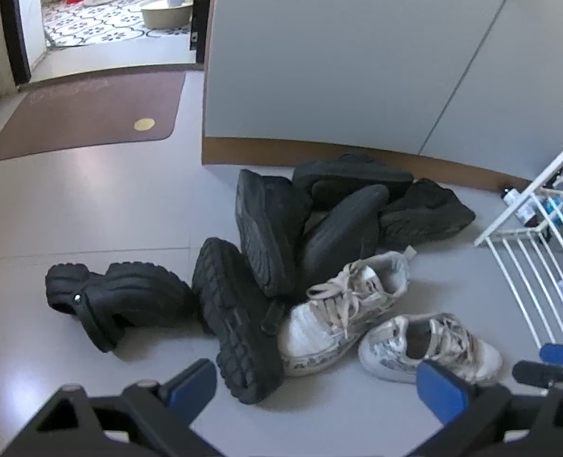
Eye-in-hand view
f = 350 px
Prompt: In terms of depth, which comes first from the camera: the surface at (315,189) or the surface at (382,404)?
Response: the surface at (382,404)

Prompt: How far away from the viewer does the surface at (549,48) sit?
Response: 50.1 cm

Prompt: Between the surface at (259,308) and the surface at (198,105), which is nearer the lens?
Response: the surface at (259,308)

Prompt: Quick check: how far is the surface at (315,189) from the surface at (382,404)?
Response: 40.4 cm

Prompt: Order the surface at (180,310) and the surface at (189,215) by distance to the camera: which is closest?
Response: the surface at (180,310)

Prompt: The surface at (189,215) to the surface at (198,105), how far?
Response: 39.7 cm

Prompt: Find the distance between the surface at (549,48) and the surface at (259,308).
Response: 78.0 cm

